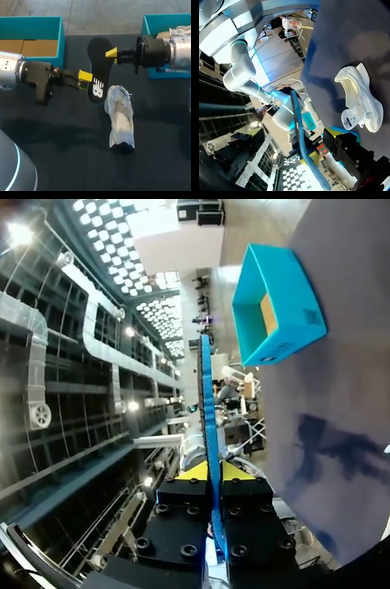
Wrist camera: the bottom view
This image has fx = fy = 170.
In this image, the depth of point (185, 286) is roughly 6855mm.
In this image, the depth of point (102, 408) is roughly 5830mm.
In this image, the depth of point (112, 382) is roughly 6288mm.
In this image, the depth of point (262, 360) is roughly 557mm.
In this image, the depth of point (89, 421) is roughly 5087mm.
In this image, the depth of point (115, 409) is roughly 6451mm.
